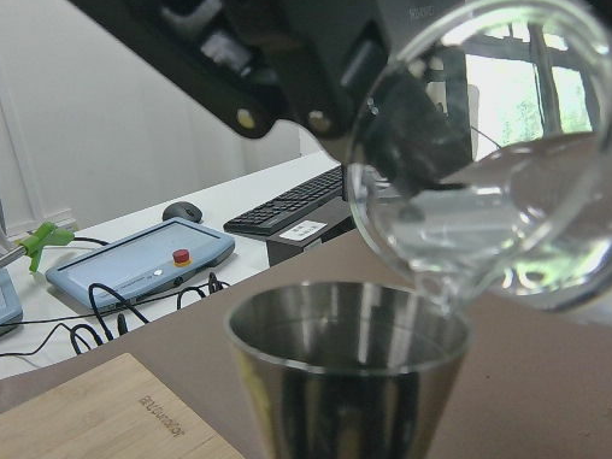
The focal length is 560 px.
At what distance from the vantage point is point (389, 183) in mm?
127

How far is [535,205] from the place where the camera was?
110mm

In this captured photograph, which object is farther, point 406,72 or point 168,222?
point 168,222

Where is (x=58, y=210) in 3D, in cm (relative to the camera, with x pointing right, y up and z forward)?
(-110.8, 8.6, 247.7)

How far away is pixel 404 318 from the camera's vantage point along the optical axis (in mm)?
127

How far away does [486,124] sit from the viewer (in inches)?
4.46

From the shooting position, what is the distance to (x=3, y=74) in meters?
2.203

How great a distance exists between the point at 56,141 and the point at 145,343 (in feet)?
6.756

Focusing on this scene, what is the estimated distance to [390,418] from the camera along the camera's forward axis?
94 mm

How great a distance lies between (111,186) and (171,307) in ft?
6.235

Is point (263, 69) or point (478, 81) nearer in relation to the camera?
point (478, 81)

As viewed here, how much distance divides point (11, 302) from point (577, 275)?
0.968 metres

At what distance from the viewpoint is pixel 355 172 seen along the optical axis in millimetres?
130

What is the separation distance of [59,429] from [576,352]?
478 millimetres

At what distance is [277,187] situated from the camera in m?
1.421

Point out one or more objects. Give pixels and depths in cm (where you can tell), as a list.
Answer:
- wooden board (62,436): 47.7 cm
- metal cup (346,383): 9.0 cm
- clear glass (506,180)

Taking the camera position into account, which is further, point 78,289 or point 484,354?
point 78,289

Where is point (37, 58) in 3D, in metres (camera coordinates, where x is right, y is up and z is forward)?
(-1.116, 0.712, 2.279)
